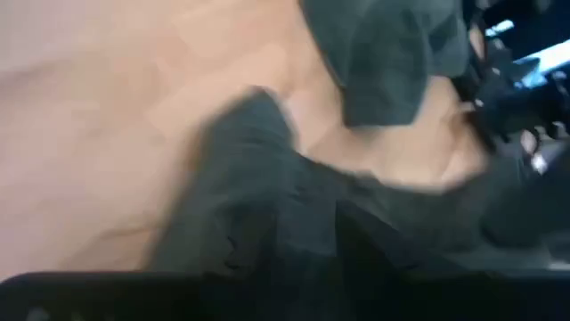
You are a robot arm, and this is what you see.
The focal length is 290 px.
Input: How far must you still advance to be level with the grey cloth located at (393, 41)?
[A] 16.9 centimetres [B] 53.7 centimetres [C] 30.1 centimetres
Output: A
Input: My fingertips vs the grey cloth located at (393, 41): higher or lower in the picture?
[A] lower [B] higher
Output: A
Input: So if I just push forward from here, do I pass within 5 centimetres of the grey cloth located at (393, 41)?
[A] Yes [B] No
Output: B
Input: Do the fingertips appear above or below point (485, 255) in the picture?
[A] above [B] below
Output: A
